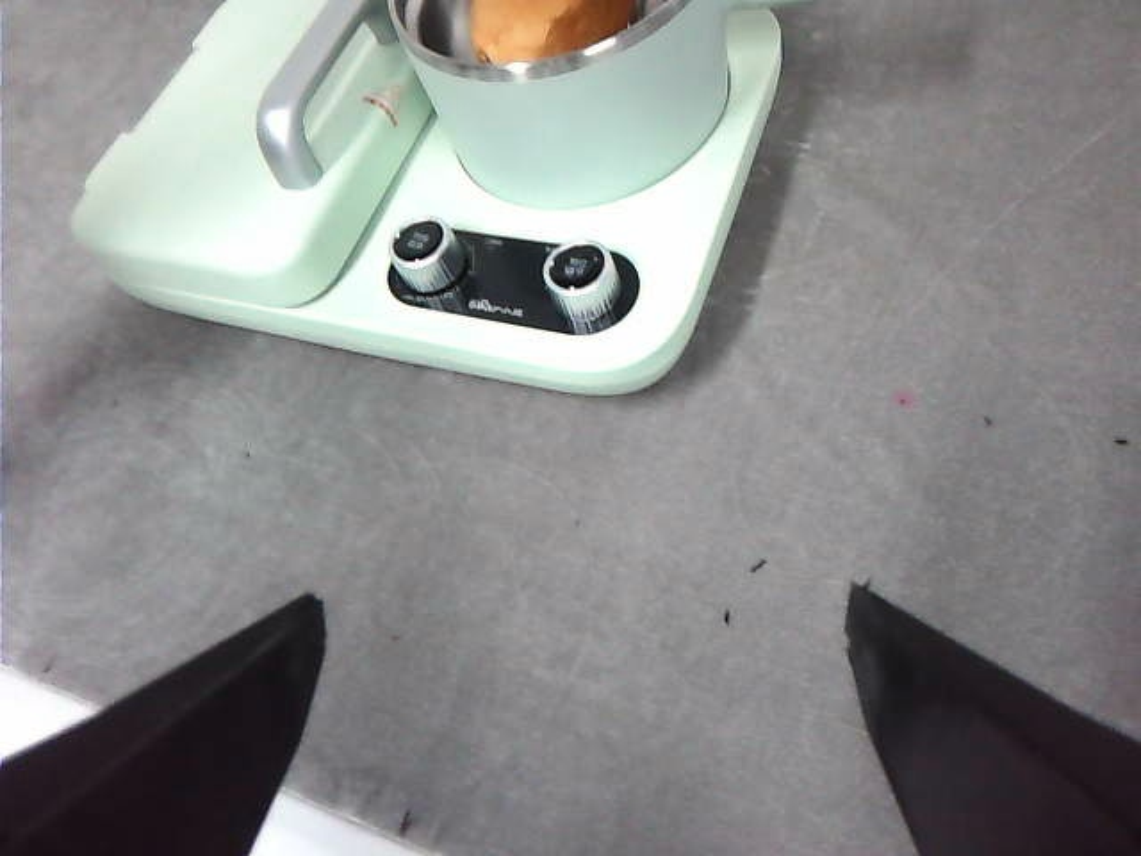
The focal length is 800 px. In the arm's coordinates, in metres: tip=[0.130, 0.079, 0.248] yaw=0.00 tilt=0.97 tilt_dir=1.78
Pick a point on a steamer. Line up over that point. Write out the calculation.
Steamer: pixel (580, 116)
Going straight down, the gripper lands at: (753, 813)
Gap right in the image ≈ -0.034 m
Gap up in the image ≈ 0.267 m
Image right, in the arm's axes = (cos(yaw), sin(yaw)) = (cos(0.00), sin(0.00)) = (1.000, 0.000)
Image up, in the arm's axes = (-sin(yaw), cos(yaw)) = (0.000, 1.000)
Move = gap right · image right + gap up · image up = -0.034 · (1.000, 0.000) + 0.267 · (0.000, 1.000) = (-0.034, 0.267) m
Target = tip + move = (0.130, 0.079) + (-0.034, 0.267) = (0.096, 0.346) m
Distance to move = √((-0.034)² + 0.267²) = 0.269 m
Already lined up (within 0.02 m)? 0.269 ≥ 0.02, so no
